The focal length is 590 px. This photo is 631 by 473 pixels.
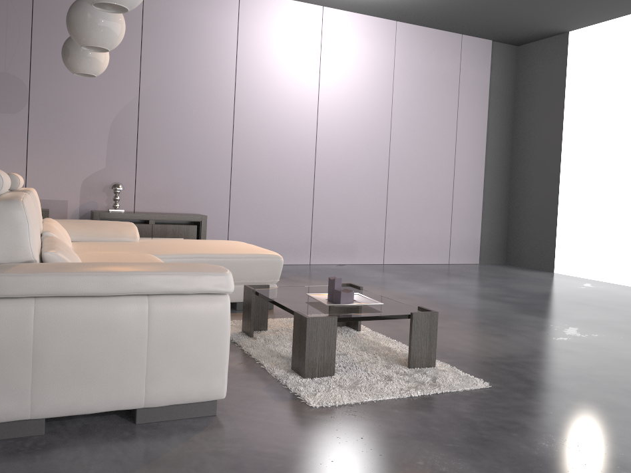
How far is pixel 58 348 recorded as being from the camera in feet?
6.23

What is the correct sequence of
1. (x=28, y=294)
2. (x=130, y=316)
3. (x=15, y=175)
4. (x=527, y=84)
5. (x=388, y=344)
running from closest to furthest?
1. (x=28, y=294)
2. (x=130, y=316)
3. (x=388, y=344)
4. (x=15, y=175)
5. (x=527, y=84)

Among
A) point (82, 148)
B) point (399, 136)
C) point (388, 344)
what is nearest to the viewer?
point (388, 344)

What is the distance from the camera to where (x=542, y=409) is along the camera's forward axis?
2.41 meters

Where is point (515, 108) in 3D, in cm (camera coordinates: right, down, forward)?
(275, -176, 801)

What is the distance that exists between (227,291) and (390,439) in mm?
758

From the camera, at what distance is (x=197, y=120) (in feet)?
20.4

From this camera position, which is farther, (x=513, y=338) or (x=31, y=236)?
(x=513, y=338)

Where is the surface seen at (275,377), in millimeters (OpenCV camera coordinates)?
(-179, 626, 2650)

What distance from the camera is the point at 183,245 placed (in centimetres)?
421

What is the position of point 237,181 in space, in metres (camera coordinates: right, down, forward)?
(-0.86, -0.61, 6.46)

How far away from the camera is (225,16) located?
625 cm

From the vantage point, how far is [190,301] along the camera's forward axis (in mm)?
2077

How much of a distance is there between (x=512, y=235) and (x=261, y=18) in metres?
4.39

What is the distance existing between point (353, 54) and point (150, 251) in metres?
4.12

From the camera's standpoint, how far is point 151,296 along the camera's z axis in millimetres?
2039

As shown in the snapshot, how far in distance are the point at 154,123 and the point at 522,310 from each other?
3.97 meters

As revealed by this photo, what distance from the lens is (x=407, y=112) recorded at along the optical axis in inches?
287

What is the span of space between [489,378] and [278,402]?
1058mm

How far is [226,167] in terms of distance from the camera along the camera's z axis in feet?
21.0

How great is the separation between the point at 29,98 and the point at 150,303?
441cm

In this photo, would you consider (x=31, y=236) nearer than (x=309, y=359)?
Yes

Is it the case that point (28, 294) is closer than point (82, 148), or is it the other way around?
point (28, 294)
